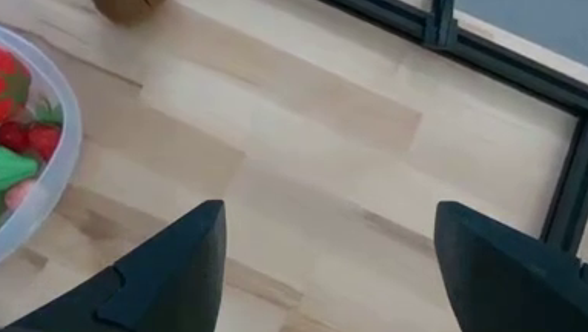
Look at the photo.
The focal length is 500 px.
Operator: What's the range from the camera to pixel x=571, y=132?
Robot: about 15.3 inches
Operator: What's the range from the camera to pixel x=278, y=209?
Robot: about 14.8 inches
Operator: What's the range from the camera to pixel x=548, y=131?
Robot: about 15.3 inches
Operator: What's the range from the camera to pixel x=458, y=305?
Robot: about 3.8 inches
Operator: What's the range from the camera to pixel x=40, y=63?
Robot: about 15.2 inches
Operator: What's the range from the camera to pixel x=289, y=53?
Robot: about 15.6 inches
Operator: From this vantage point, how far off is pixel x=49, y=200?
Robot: about 13.0 inches
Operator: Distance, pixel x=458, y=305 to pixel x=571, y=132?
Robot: about 13.8 inches
